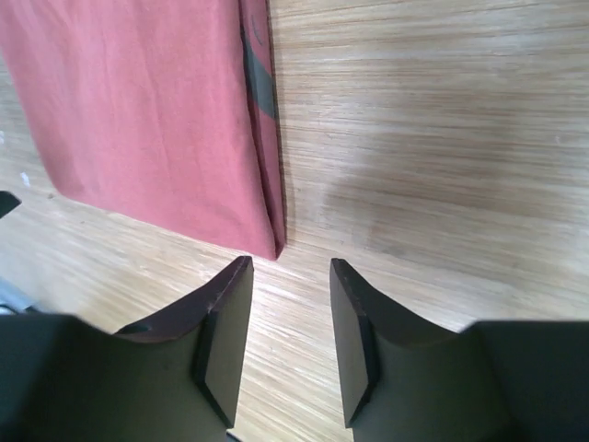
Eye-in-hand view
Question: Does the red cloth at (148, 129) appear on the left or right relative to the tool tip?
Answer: left

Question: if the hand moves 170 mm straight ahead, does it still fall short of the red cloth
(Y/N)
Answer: N

